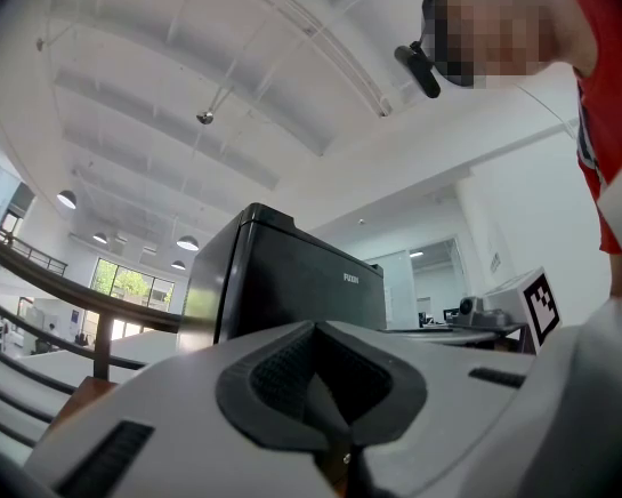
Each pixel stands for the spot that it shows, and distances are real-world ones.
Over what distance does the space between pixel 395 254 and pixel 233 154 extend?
397.4cm

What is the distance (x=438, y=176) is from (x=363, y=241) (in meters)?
2.950

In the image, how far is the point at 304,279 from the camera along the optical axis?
24.5cm

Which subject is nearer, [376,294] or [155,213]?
[376,294]

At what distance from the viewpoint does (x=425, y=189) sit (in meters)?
1.408

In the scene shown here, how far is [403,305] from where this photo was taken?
9.940ft

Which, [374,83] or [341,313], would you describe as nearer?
[341,313]

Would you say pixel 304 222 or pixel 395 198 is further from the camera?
pixel 304 222

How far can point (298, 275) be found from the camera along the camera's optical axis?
23.8cm

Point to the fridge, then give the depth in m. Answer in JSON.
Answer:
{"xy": [283, 287], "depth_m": 0.217}

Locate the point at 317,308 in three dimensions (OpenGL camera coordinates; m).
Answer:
(0.010, -0.090, -0.253)

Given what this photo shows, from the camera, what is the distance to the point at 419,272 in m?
6.450

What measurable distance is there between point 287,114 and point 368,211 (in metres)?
1.966

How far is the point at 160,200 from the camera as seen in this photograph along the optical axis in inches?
157.92

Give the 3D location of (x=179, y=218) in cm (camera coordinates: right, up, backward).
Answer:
(-435.1, 96.1, -488.6)

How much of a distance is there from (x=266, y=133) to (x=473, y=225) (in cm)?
376.1

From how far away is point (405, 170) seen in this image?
4.834 feet

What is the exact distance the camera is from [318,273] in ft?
0.884
